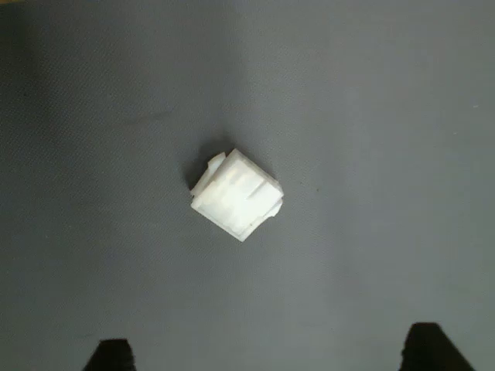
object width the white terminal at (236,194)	3.0 cm
